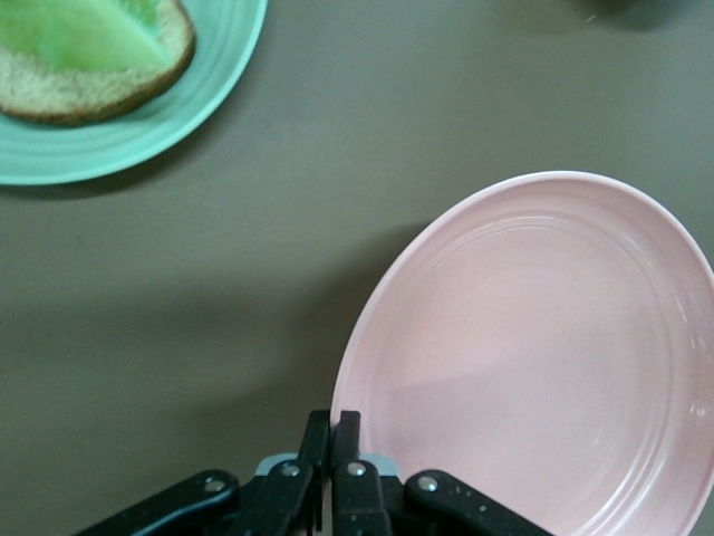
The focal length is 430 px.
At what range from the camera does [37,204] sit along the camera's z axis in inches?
7.61

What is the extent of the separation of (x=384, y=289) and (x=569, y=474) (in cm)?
13.5

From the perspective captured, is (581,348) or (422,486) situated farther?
(581,348)

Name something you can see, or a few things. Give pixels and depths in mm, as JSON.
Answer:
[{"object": "pink plate", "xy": [537, 359], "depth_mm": 193}]

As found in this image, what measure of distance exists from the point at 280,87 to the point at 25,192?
0.13 metres

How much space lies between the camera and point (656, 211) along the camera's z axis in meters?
0.17

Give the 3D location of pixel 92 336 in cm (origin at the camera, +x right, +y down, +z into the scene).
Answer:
(-12.8, 3.0, 20.4)

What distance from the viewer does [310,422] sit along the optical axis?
151mm

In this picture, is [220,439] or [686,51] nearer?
[220,439]

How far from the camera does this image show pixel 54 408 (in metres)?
0.20

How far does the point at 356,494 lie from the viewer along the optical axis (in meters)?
0.10

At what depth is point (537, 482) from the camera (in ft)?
0.65

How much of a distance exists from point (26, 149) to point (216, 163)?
77mm

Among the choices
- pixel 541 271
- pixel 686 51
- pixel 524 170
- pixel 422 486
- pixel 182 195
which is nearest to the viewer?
pixel 422 486

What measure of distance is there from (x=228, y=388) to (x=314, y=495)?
4.50 inches

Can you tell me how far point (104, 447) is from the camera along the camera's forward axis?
0.687 ft

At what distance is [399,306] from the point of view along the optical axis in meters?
0.17

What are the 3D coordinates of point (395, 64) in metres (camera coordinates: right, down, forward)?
(0.019, -0.113, 0.233)
